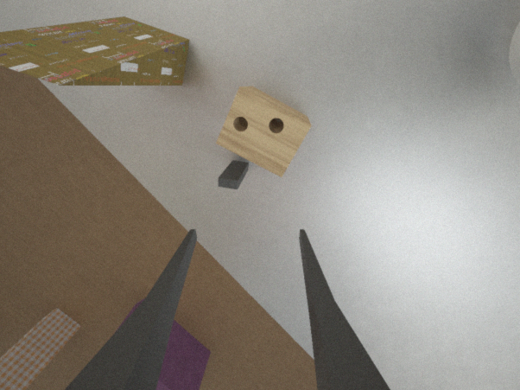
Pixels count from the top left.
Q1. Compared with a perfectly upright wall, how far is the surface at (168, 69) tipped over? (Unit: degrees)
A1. around 0°

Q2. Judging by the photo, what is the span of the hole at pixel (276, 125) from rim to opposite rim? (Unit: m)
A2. around 0.012 meters

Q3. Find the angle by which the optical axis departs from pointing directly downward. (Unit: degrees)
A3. around 25°

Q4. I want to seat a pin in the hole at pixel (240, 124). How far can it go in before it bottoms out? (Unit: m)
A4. around 0.022 meters

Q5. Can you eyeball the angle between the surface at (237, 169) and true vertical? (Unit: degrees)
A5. around 0°

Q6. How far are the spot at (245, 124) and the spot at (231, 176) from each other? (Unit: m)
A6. around 0.050 meters

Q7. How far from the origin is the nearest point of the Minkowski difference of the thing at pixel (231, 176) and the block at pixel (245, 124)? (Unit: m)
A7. around 0.024 meters

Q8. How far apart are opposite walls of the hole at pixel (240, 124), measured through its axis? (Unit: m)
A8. around 0.012 meters

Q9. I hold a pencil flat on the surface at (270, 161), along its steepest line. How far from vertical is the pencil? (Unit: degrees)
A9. around 90°

